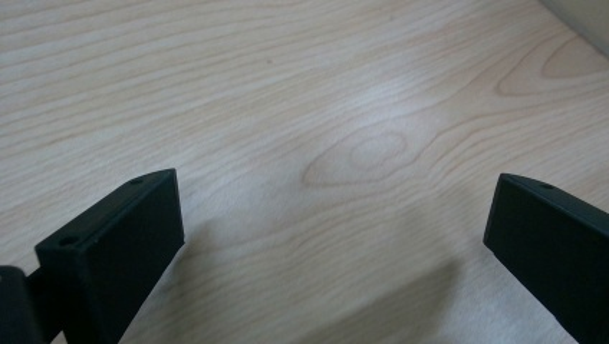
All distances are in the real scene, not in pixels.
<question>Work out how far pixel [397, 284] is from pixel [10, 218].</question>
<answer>About 127 millimeters.</answer>
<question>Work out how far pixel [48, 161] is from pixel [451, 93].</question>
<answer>About 161 millimeters.</answer>
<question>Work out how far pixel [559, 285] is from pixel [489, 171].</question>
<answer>About 59 millimeters.</answer>
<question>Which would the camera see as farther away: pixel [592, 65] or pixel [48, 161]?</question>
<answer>Pixel [592, 65].</answer>
